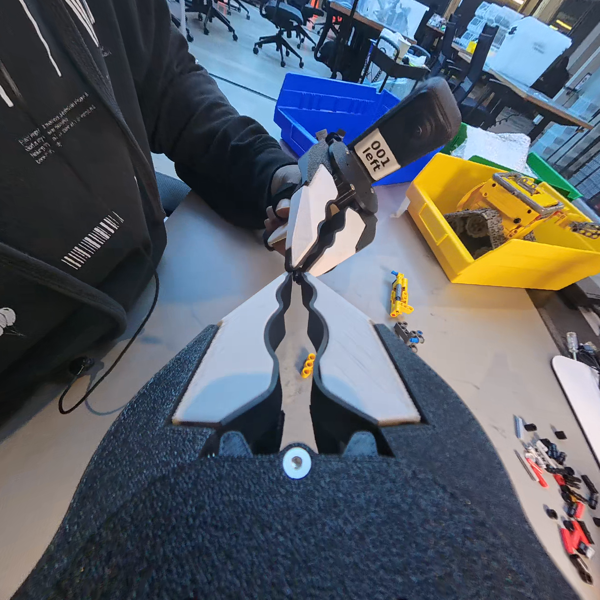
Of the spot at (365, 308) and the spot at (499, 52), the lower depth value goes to the spot at (365, 308).
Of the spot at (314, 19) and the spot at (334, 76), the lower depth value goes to the spot at (334, 76).
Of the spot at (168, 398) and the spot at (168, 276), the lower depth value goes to the spot at (168, 398).
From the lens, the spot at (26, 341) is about 14.9 centimeters away.
